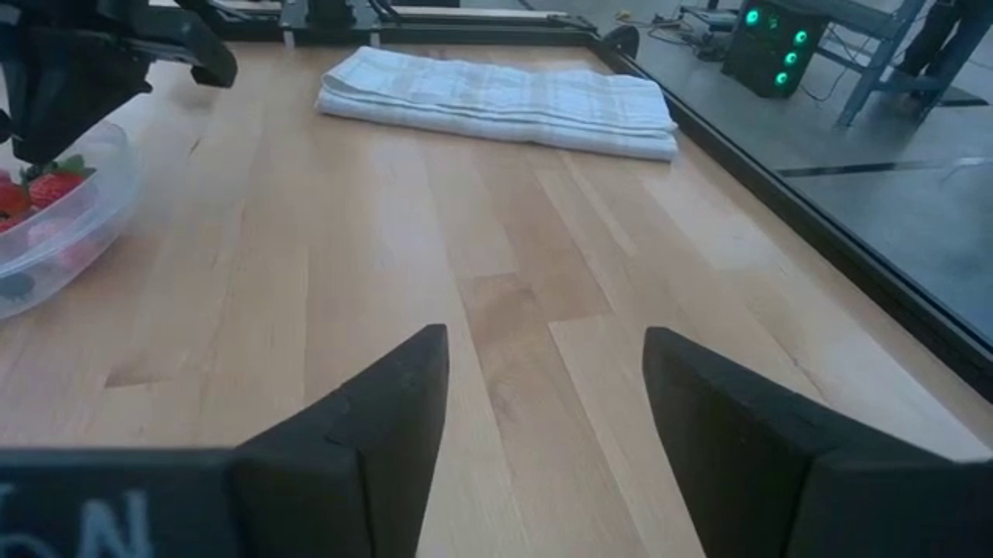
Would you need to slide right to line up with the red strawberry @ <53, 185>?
no

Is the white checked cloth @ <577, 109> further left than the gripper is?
no

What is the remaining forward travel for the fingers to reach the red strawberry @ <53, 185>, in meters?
0.208 meters along the approach axis.

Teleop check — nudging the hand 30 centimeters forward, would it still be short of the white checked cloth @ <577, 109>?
yes

